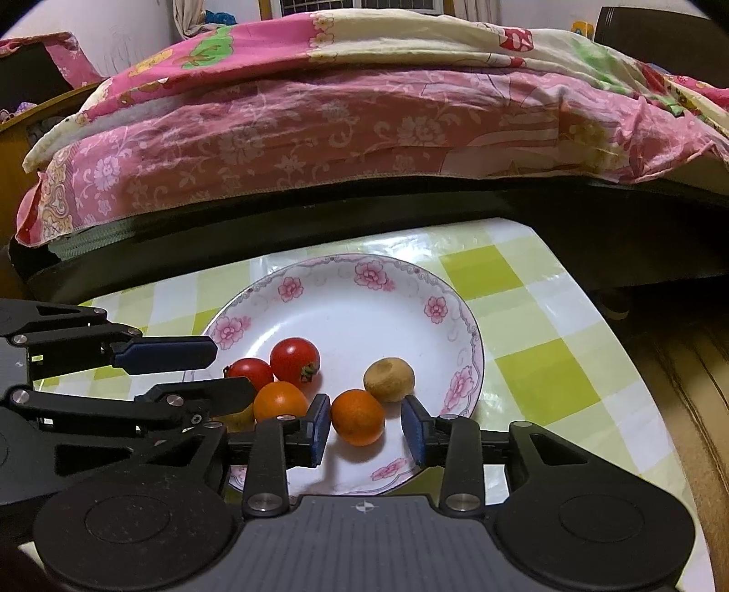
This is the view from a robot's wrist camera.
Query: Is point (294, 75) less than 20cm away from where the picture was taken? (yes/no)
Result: no
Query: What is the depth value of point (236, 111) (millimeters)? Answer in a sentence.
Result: The estimated depth of point (236, 111) from the camera is 252mm.
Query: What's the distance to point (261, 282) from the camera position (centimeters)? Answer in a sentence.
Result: Seen from the camera, point (261, 282) lies at a depth of 24.6cm.
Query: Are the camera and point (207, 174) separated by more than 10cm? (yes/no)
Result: yes
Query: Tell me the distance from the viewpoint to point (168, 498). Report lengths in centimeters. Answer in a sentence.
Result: From the lens, point (168, 498) is about 4.8cm away.
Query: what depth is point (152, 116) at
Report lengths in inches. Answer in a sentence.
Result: Point (152, 116) is at a depth of 10.1in.
